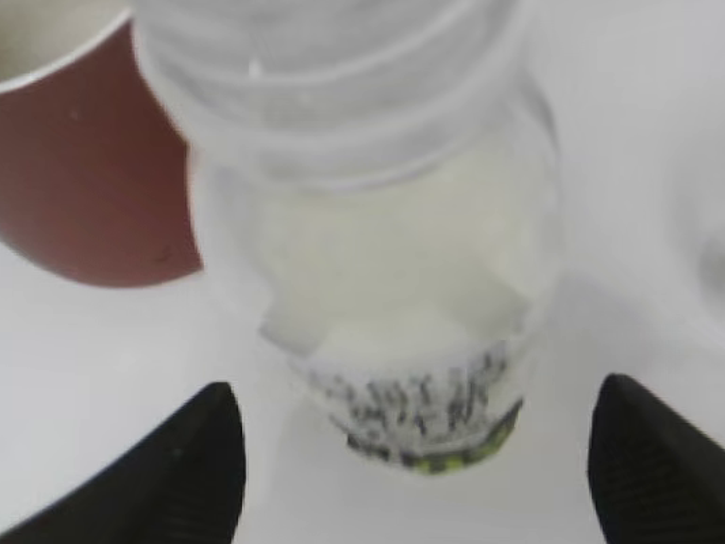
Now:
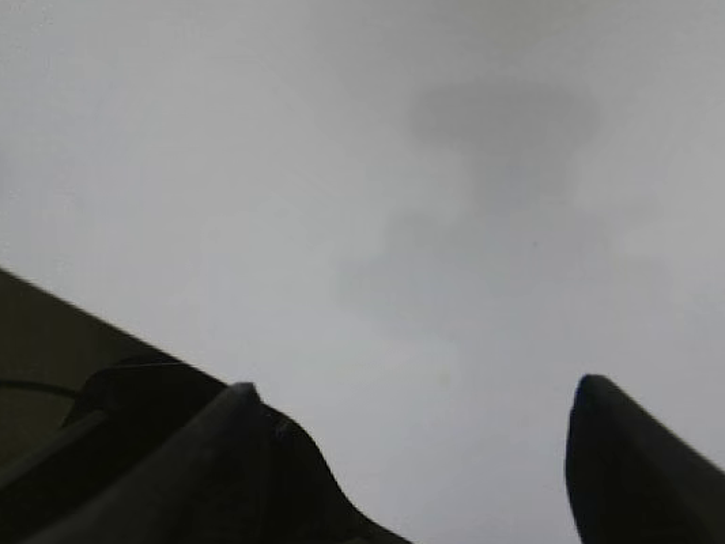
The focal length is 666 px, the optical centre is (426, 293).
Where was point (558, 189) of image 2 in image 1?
out of view
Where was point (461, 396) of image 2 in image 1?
out of view
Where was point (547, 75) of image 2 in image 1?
out of view
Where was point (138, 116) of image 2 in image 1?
out of view
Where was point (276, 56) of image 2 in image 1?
out of view
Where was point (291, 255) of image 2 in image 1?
out of view
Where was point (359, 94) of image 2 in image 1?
out of view
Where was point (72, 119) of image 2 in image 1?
out of view
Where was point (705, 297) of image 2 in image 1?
out of view
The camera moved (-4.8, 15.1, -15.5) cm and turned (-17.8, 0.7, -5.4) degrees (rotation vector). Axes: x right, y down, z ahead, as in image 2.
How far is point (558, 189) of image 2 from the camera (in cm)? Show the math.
In image 1: out of view, so can't triangulate
Estimated depth ≈ 32.1 cm
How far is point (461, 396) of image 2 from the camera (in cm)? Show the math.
In image 1: out of view, so can't triangulate
Estimated depth ≈ 31.8 cm
